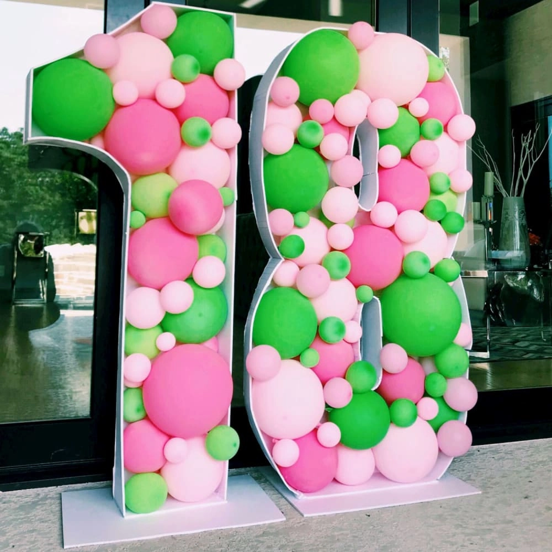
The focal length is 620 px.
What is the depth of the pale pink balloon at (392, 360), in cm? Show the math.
Opposite edges: (393, 343), (393, 374)
Actual size ≈ 8.6 cm
Apparent size = 374 − 343 = 31 px
Depth = focal length × actual size ÷ apparent size = 620 × 8.6 ÷ 31 = 172.0 cm
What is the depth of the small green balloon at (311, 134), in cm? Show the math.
Opposite edges: (310, 119), (310, 148)
Actual size ≈ 7.7 cm
Apparent size = 148 − 119 = 29 px
Depth = focal length × actual size ÷ apparent size = 620 × 7.7 ÷ 29 = 164.6 cm
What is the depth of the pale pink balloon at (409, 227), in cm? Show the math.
Opposite edges: (393, 227), (428, 227)
Actual size ≈ 9.9 cm
Apparent size = 428 − 393 = 35 px
Depth = focal length × actual size ÷ apparent size = 620 × 9.9 ÷ 35 = 175.4 cm
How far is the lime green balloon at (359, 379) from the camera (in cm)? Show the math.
Opposite edges: (361, 360), (361, 393)
Actual size ≈ 9.2 cm
Apparent size = 393 − 360 = 33 px
Depth = focal length × actual size ÷ apparent size = 620 × 9.2 ÷ 33 = 172.8 cm
